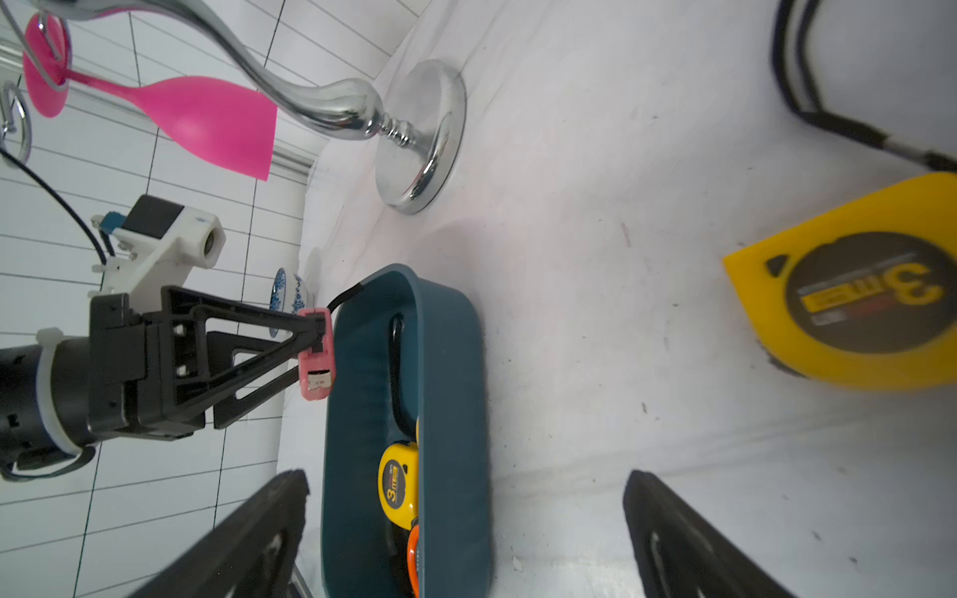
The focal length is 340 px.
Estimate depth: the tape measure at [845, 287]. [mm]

~104 mm

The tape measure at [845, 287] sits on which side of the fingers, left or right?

Right

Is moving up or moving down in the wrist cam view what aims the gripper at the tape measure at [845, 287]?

Up

